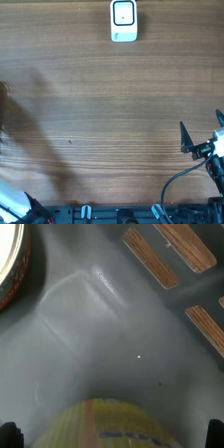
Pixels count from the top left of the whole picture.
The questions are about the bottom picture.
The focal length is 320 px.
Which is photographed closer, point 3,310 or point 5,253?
point 5,253

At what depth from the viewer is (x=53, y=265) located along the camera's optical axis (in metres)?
0.133

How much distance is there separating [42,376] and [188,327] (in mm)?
66

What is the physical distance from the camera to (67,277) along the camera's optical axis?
0.134 m

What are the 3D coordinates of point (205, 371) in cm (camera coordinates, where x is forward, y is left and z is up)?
(14.4, -4.2, -1.6)

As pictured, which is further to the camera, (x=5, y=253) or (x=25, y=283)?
(x=25, y=283)

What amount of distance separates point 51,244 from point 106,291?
30 mm

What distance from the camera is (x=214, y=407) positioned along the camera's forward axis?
0.474 ft

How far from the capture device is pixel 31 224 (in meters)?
0.132

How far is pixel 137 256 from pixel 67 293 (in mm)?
33

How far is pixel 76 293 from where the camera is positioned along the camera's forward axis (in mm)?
135

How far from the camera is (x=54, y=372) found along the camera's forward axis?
13.3 centimetres

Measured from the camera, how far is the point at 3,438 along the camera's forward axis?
0.082m

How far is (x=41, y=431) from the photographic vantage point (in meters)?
0.132

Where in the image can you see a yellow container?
[107,437]

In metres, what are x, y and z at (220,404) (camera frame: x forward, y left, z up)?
(0.145, -0.049, -0.031)
